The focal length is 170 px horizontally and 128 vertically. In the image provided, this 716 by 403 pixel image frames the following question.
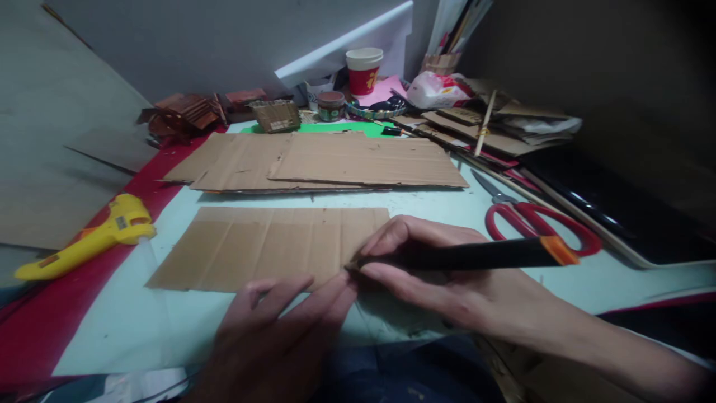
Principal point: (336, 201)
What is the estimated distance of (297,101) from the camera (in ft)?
1.487

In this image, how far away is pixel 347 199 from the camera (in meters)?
0.236

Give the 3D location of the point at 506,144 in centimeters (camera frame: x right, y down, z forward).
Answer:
(23.6, -10.6, 24.2)

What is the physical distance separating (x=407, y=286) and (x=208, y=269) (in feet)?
0.612

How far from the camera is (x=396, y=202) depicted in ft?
0.753

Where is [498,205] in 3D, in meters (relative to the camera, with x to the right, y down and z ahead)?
(0.192, 0.005, 0.206)

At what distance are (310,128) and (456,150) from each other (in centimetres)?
28.9

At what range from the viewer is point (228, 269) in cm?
17.5

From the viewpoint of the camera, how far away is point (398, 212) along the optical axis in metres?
0.218

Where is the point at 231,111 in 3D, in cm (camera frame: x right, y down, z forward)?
(-25.6, -29.1, 42.3)

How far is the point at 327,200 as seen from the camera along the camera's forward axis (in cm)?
23.9

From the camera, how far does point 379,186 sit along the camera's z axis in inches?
9.01

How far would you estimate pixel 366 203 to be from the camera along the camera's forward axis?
22.8 centimetres

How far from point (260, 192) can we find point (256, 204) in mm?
25

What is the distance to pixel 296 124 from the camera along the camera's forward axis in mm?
361

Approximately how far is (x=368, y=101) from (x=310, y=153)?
276 millimetres
